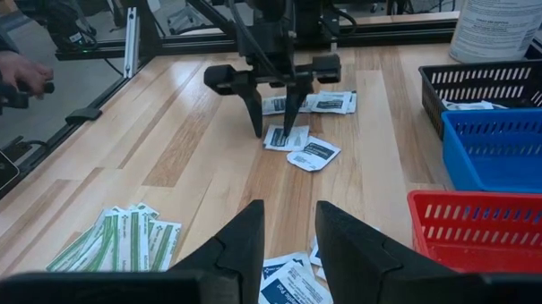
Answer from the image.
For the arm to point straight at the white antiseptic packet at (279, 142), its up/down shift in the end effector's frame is 2.3 in down.
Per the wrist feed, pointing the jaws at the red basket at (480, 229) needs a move down.
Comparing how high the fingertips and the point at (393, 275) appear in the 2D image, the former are higher.
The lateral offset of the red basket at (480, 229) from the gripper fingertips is 6.6 in right.
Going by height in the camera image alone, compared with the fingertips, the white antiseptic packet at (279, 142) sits higher.
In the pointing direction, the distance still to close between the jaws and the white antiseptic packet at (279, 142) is 10.9 in.
